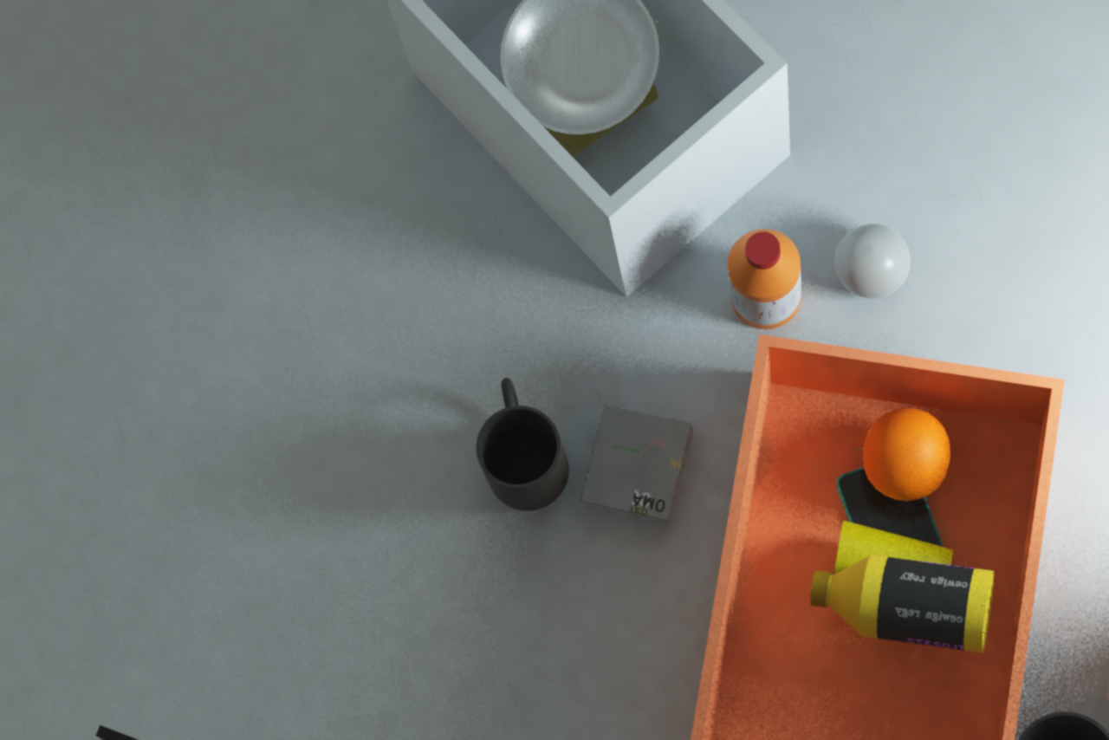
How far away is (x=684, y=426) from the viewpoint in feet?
8.35

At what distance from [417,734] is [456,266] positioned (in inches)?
16.90

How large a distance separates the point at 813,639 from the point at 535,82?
21.30 inches

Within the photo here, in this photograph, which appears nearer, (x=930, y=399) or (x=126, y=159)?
(x=930, y=399)

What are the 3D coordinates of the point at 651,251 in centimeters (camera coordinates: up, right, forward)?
(10.5, 8.6, 256.0)

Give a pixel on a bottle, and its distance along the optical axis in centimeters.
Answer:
(764, 279), 248.8 centimeters

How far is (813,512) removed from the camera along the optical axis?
2.54 m

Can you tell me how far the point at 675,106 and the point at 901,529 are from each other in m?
0.45

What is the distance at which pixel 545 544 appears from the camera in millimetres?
2555

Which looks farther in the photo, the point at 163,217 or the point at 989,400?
the point at 163,217

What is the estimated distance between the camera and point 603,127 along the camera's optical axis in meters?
2.49

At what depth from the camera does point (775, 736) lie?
2.49 meters

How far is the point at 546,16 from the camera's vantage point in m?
2.52

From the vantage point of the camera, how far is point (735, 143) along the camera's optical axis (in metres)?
2.49

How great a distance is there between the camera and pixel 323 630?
255.2 centimetres

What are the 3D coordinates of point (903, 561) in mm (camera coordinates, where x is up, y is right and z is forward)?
(-160, 291, 2408)

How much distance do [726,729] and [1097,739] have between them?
0.32m
